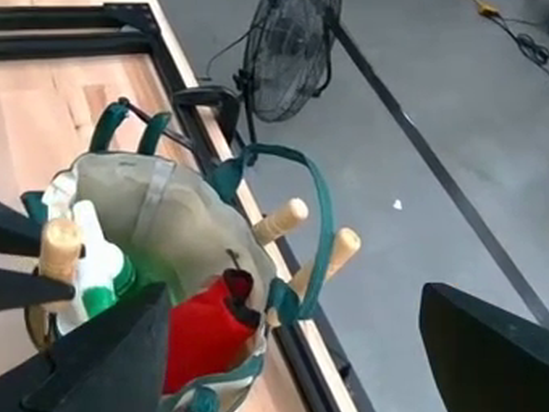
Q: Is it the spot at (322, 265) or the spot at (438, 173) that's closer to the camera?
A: spot at (322, 265)
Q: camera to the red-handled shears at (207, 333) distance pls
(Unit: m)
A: 0.32
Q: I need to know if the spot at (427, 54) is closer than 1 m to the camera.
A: nope
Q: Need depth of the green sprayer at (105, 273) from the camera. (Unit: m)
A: 0.27
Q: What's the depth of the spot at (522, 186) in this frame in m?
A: 2.16
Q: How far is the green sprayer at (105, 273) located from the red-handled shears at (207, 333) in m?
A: 0.09
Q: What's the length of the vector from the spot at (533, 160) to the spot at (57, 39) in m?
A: 2.17
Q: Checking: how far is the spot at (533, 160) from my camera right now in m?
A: 2.30
